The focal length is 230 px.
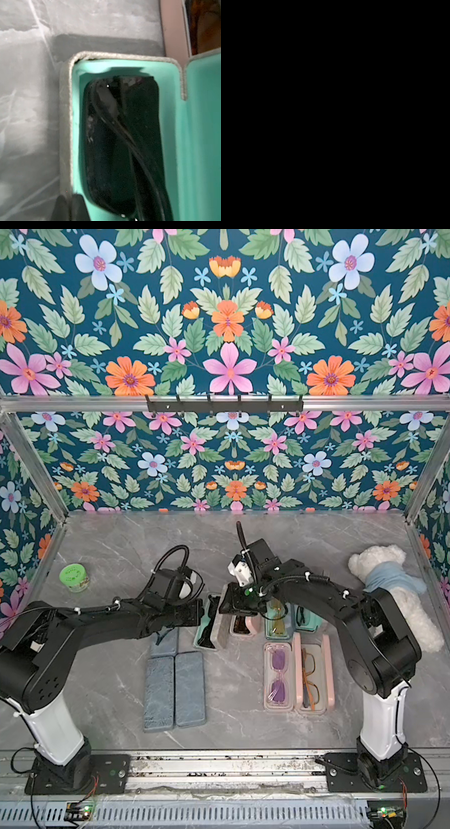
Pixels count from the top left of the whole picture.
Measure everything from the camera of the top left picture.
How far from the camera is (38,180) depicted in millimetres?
104

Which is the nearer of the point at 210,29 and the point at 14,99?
the point at 14,99

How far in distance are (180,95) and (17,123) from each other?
8.1cm

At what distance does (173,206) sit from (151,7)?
10.4 cm

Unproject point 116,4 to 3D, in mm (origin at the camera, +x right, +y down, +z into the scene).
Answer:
(3, -57, 125)

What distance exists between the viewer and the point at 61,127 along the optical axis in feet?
0.351

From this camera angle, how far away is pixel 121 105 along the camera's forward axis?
0.108 m

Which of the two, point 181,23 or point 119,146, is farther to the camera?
point 181,23

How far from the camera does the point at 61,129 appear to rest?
10.6 cm

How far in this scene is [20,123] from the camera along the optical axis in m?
0.099

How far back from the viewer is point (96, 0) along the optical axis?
11.8 cm

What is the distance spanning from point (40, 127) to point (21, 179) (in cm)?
2.3

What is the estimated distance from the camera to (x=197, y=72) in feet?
0.386

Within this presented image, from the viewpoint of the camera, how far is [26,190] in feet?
0.332

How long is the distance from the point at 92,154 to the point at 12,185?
0.037 meters

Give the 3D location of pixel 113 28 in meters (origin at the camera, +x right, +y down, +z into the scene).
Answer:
(0.001, -0.043, 0.124)

